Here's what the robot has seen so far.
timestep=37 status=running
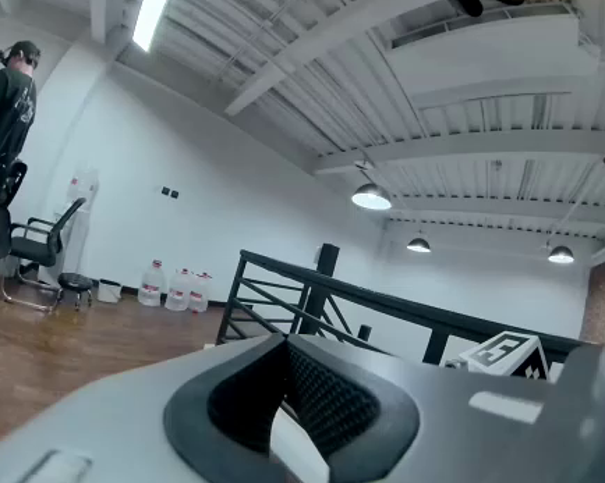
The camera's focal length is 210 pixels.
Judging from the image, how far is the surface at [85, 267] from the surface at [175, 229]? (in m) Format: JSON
{"answer_m": 1.05}
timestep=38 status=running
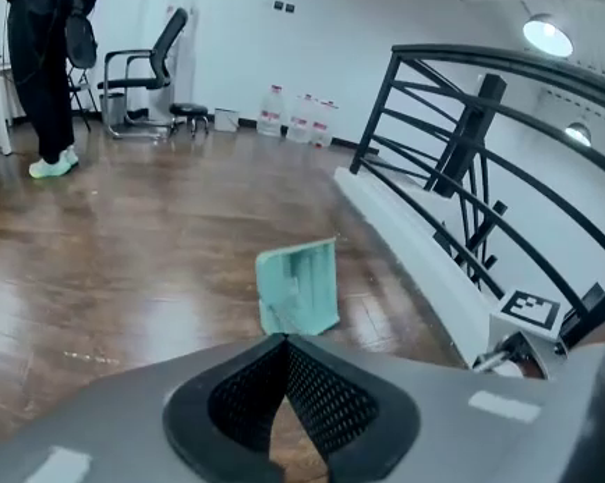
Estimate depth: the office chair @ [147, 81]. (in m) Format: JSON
{"answer_m": 0.93}
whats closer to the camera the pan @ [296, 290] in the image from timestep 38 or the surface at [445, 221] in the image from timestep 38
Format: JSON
{"answer": "pan @ [296, 290] in the image from timestep 38"}
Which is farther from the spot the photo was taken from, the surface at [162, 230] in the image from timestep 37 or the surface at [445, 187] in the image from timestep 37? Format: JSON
{"answer": "surface at [445, 187] in the image from timestep 37"}
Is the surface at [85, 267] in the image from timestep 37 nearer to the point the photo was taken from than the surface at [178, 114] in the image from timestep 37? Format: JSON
{"answer": true}
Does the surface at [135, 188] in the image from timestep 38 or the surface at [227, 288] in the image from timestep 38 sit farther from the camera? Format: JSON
{"answer": "surface at [135, 188] in the image from timestep 38"}
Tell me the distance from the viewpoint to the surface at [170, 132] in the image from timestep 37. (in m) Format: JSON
{"answer_m": 1.91}
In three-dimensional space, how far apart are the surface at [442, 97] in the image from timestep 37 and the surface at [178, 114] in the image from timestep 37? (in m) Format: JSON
{"answer_m": 2.82}
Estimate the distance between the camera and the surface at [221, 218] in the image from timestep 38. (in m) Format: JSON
{"answer_m": 0.74}
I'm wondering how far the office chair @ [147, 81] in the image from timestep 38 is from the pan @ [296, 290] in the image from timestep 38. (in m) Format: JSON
{"answer_m": 1.56}
